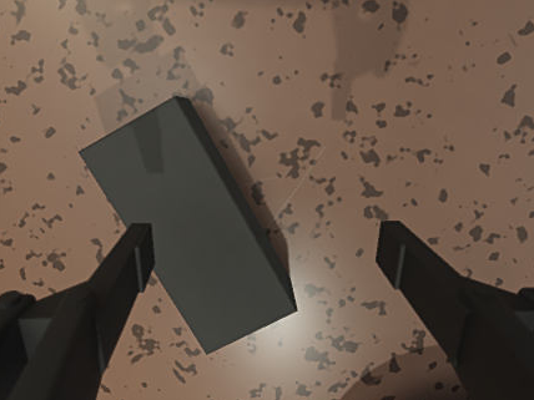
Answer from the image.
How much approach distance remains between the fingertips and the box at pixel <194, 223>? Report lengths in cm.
3.6
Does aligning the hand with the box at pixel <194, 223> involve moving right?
Nope
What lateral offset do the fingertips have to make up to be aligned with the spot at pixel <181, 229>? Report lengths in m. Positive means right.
-0.036
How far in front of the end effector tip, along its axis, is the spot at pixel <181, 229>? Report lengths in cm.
3.6
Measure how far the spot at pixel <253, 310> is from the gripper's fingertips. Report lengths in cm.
6.0
